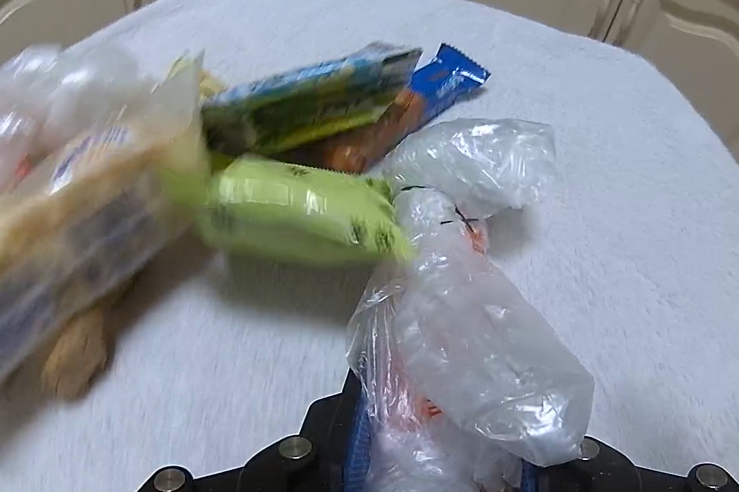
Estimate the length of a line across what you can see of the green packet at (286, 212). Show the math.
Actual span: about 3.0 cm
Edge pixels: (280, 259), (294, 165)
Span in pixels = sqrt((294 - 280)^2 + (259 - 165)^2) = 95 px
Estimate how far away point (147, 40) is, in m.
0.245
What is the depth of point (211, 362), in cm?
14.4
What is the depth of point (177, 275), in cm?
15.9
